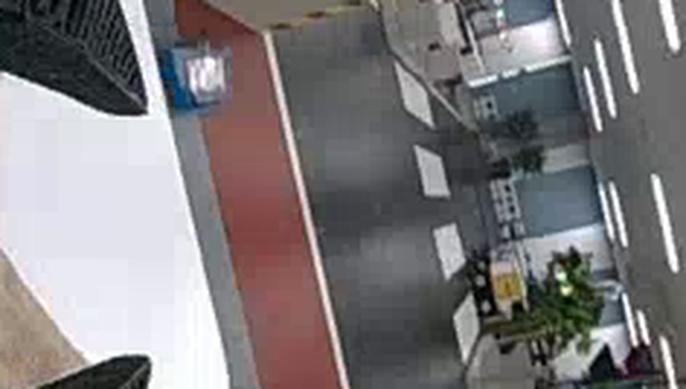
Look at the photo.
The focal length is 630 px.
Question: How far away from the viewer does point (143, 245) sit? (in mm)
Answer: Roughly 503 mm

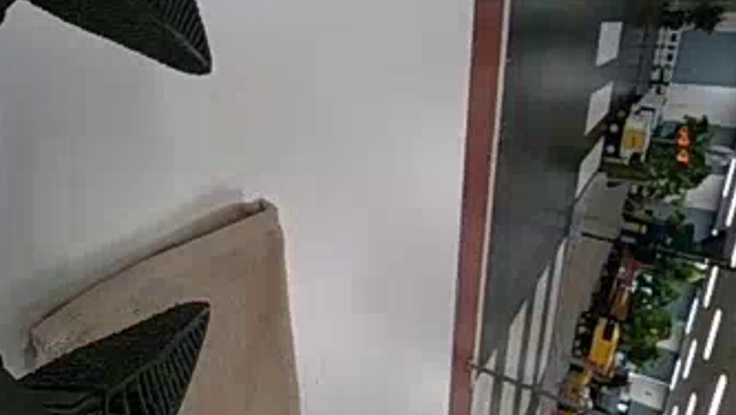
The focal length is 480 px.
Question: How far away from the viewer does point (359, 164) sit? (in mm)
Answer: Roughly 490 mm

